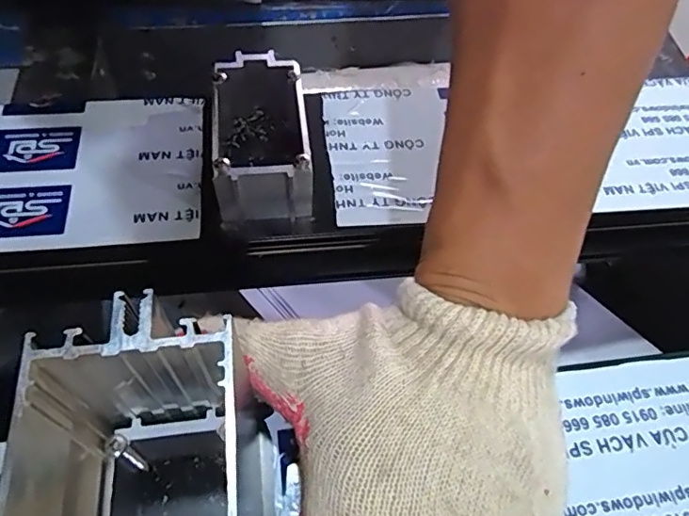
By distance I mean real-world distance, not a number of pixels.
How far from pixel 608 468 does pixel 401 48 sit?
1.303ft

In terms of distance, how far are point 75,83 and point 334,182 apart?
0.757 ft

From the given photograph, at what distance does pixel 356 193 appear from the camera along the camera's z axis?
0.29 m

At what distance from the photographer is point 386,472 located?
16.8 cm

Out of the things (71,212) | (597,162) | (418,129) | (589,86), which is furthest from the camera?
(418,129)

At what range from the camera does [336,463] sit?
17.2 centimetres

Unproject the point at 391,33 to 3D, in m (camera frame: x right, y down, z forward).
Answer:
(0.041, -0.199, 0.489)

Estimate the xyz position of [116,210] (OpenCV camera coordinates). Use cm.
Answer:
(-11.3, -2.3, 27.2)

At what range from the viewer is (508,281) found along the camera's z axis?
196 mm

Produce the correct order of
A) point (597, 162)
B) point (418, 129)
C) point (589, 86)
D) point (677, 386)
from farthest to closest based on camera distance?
point (418, 129)
point (677, 386)
point (597, 162)
point (589, 86)

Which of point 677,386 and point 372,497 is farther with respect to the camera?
point 677,386

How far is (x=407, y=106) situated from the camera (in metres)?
0.32

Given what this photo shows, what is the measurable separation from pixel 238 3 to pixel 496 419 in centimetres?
40.2

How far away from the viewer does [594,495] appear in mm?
215

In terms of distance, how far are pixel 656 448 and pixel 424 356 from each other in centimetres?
11.5

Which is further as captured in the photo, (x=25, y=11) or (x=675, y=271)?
(x=25, y=11)

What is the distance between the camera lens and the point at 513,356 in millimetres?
191

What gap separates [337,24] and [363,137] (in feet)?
0.72

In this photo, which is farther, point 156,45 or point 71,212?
point 156,45

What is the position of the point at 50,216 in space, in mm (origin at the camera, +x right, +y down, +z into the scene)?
(-143, -20, 269)

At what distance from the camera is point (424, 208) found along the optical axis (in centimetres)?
28.4

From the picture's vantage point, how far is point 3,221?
267mm
